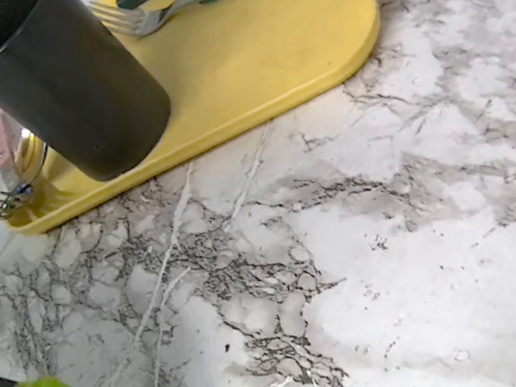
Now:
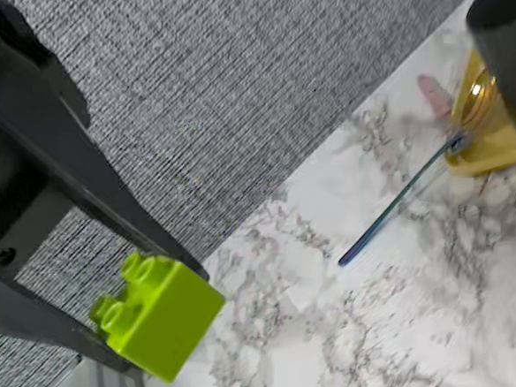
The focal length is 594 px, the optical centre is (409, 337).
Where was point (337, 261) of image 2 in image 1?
out of view
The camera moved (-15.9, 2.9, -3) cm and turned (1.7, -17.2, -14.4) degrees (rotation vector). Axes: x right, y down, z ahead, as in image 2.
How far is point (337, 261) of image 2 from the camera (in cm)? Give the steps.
Match in image 1: out of view, so can't triangulate
Estimated depth: about 56.3 cm
